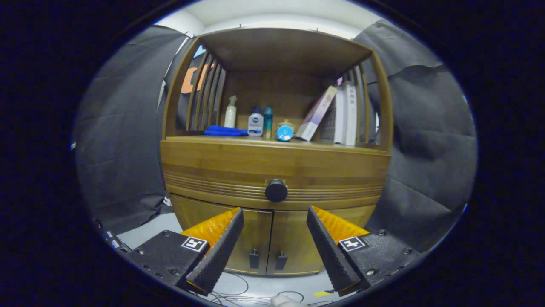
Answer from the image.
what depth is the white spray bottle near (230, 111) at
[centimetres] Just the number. 58.0
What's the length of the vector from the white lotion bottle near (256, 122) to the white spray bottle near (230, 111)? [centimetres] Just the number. 13.9
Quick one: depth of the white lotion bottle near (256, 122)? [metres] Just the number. 0.591
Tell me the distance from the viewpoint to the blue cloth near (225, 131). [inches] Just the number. 19.8
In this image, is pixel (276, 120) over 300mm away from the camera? yes
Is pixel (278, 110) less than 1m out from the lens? yes
